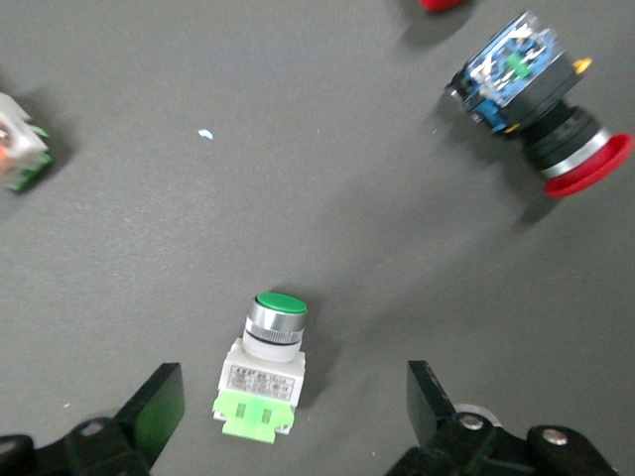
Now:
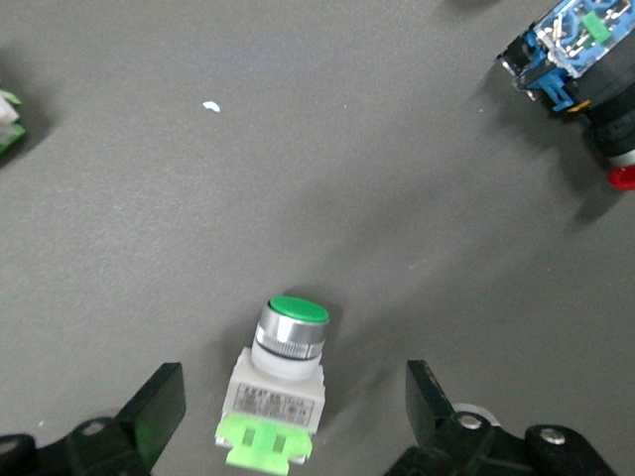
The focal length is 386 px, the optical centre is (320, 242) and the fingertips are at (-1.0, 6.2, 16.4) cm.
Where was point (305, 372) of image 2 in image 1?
[287, 355]
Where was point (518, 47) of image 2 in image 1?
[459, 80]
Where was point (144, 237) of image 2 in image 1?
[151, 245]
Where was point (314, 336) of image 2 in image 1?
[294, 325]
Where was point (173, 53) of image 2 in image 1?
[172, 90]
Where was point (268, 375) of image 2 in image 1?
[256, 358]
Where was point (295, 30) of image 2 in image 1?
[274, 68]
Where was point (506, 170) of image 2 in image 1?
[458, 181]
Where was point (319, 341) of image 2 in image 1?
[299, 329]
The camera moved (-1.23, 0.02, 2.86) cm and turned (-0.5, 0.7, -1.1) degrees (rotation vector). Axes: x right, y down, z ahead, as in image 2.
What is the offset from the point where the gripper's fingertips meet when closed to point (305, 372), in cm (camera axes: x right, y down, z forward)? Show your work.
Same point in image 1: (287, 355)
Lens distortion: small
With the camera's turn undone = (287, 355) rotated by (0.5, -0.7, 1.1) degrees = (280, 351)
Shift in x = 280 - 305 = -25 px
Pixels from centre = 280 - 320 = -40 px
Depth = (focal length × move right - pixels from centre × move ahead) / shift = (386 × (-1.23) - (-40) × 2.86) / (-25) = (-474.78 - (-114.4)) / (-25) = -360.38 / (-25) = 14.4 cm
Right of the camera = (x - centre x) × depth / focal length = (305 - 320) × 14.4 / 386 = -0.6 cm
Down from the camera = (y - centre y) × depth / focal length = (372 - 242) × 14.4 / 386 = 4.8 cm
From the fingertips = (right, down, depth) - fingertips = (-0.6, 4.8, 14.4) - (-1.0, 6.2, 16.4) = (0.4, -1.4, -2.0) cm
Would closing now pinch that exact spot? maybe
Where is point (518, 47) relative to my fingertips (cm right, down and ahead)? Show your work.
Same point in image 1: (459, 80)
Lens distortion: small
With the camera's turn undone = (459, 80) rotated by (0.5, -0.7, 1.1) degrees = (457, 79)
Shift in x = 457 - 518 = -61 px
Pixels from centre = 457 - 320 = 137 px
Depth = (focal length × move right - pixels from centre × move ahead) / shift = (386 × (-1.23) - 137 × 2.86) / (-61) = (-474.78 - 391.82) / (-61) = -866.6 / (-61) = 14.2 cm
Right of the camera ≈ 7.4 cm
Down from the camera ≈ -7.3 cm
From the fingertips = (right, down, depth) - fingertips = (7.4, -7.3, 14.2) - (-1.0, 6.2, 16.4) = (8.4, -13.5, -2.2) cm
Would closing now pinch that exact spot? no
